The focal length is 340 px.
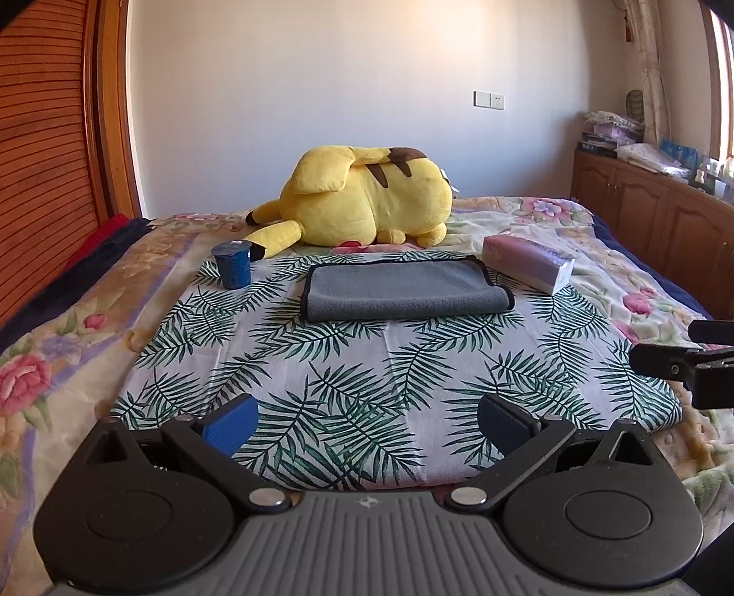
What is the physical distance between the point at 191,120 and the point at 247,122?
303 mm

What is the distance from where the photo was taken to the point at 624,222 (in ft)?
4.09

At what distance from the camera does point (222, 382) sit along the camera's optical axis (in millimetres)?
333

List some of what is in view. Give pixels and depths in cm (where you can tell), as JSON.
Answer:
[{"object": "wooden headboard", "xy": [41, 138]}, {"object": "floral blanket", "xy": [69, 321]}, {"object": "tissue pack", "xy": [528, 262], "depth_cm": 51.0}, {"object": "leaf-print cloth", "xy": [367, 367], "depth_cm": 35.6}, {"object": "blue cup", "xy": [234, 264], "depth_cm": 48.6}, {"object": "grey towel", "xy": [404, 289], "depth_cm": 48.8}]

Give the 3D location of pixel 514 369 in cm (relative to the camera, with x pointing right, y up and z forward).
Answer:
(16.0, -5.7, 35.3)

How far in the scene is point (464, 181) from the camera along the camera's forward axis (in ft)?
5.34

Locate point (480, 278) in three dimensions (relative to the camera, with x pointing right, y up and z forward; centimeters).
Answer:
(17.3, 6.1, 51.8)

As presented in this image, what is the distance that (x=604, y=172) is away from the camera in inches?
51.67

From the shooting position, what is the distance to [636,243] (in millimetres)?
1186

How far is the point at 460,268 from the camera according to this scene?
548 millimetres

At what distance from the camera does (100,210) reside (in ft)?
2.10

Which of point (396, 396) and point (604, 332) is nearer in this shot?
point (396, 396)

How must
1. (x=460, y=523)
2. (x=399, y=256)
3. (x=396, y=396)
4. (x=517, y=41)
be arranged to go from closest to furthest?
(x=460, y=523) → (x=396, y=396) → (x=399, y=256) → (x=517, y=41)

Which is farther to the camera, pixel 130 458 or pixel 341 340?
pixel 341 340

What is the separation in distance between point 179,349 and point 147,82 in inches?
68.45

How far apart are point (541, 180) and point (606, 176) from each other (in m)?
0.40

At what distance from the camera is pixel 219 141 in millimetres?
1415

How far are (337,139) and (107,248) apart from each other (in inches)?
47.60
